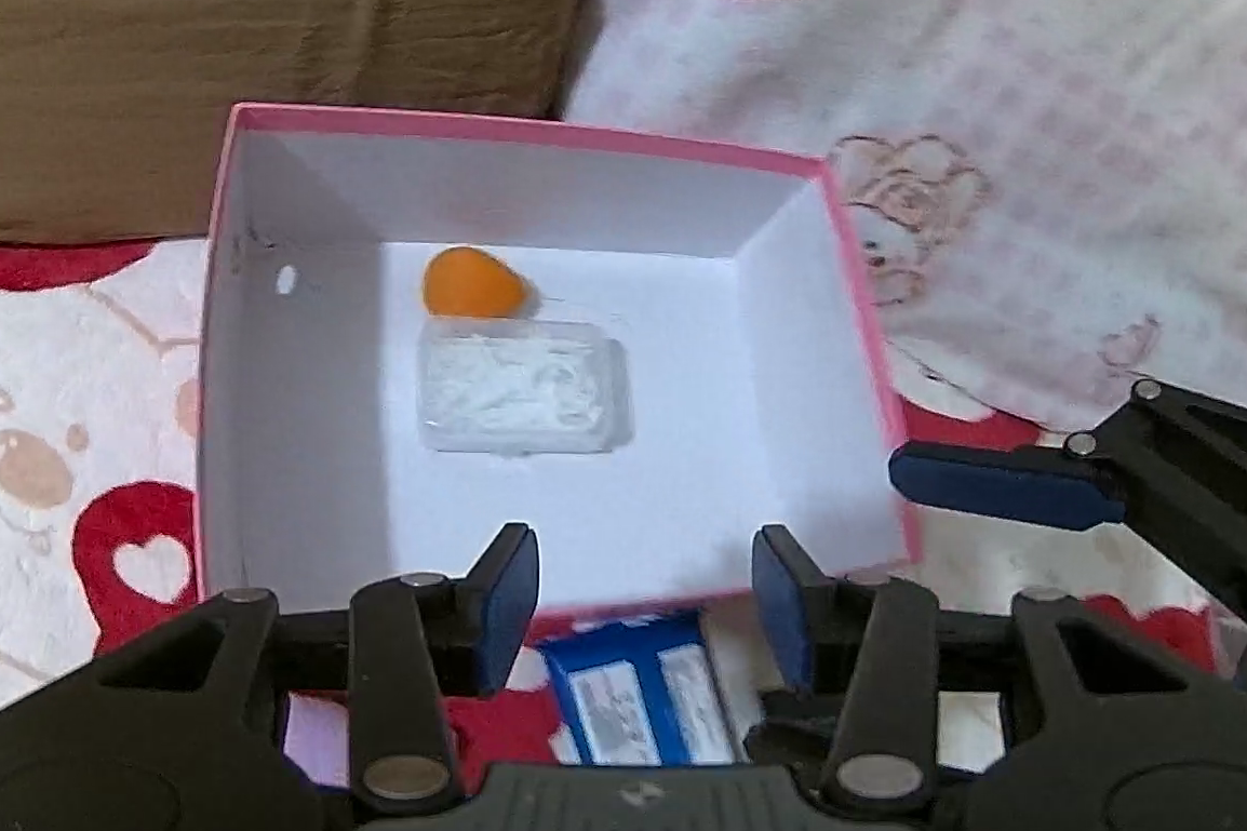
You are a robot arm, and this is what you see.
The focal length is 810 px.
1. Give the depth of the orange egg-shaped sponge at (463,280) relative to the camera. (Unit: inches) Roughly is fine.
15
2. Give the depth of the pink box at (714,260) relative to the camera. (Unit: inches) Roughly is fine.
19
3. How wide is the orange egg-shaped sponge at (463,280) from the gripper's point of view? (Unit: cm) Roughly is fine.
3
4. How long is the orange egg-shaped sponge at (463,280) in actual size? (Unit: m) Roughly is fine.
0.05
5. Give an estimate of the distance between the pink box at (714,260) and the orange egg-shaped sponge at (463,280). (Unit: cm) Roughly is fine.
16
